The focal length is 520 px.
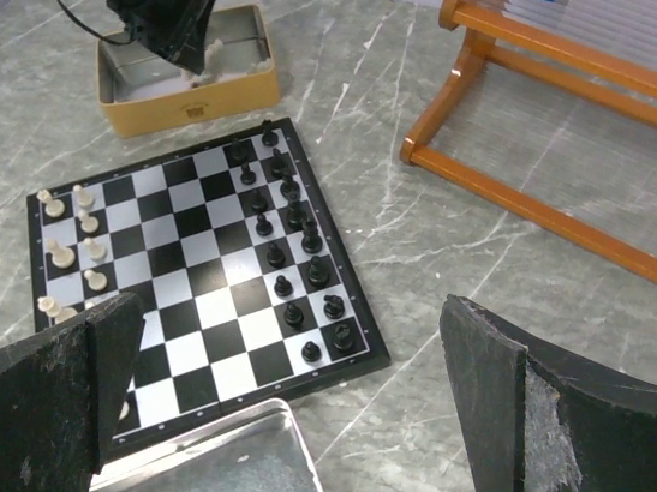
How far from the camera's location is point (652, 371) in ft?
1.41

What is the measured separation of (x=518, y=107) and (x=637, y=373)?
11.49 inches

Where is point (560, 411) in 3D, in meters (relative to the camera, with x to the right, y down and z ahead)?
(0.035, 0.025, 0.080)

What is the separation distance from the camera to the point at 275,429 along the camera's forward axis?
41.3cm

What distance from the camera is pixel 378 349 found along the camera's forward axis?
429 mm

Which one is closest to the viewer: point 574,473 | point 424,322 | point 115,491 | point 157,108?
point 574,473

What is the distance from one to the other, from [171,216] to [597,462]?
0.47m

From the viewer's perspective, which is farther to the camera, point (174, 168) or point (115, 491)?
point (174, 168)

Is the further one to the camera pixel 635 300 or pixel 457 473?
pixel 635 300

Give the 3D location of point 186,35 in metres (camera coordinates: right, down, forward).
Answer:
(-0.138, -0.205, 0.499)

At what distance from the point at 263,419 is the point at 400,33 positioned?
0.47 metres

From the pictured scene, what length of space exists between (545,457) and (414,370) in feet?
1.18

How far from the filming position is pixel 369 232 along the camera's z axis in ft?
1.65

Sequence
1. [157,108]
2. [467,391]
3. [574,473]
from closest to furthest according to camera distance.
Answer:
[574,473]
[467,391]
[157,108]

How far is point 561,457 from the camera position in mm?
80

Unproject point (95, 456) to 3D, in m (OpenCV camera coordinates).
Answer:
(-0.054, 0.049, 0.117)

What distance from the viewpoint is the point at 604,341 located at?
44.2 centimetres

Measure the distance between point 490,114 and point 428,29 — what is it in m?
0.15

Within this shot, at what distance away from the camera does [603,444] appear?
6.8cm

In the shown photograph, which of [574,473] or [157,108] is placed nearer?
[574,473]

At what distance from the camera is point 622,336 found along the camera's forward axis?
1.457ft

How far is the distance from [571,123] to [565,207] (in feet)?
0.35

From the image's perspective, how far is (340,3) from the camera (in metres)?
0.67
